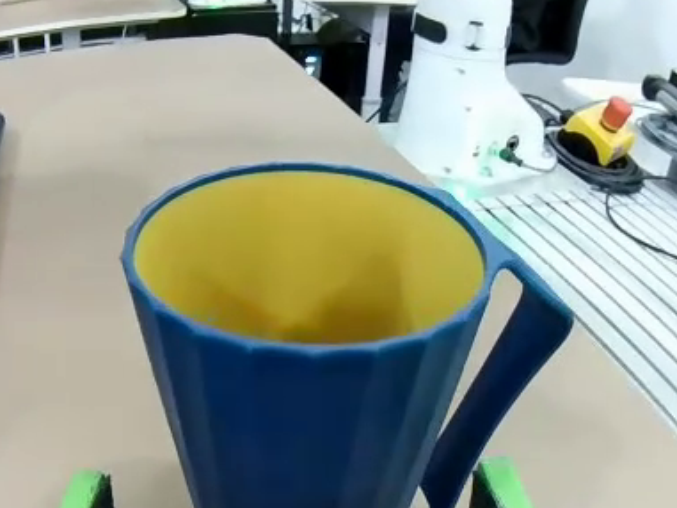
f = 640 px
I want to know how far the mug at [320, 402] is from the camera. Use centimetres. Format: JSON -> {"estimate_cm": 11.3}
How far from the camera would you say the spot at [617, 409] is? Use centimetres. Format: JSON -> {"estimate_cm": 26.6}
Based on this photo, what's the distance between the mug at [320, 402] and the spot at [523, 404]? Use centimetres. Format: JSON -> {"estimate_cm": 17.8}
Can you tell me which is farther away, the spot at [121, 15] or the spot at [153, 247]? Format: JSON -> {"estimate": "spot at [121, 15]"}
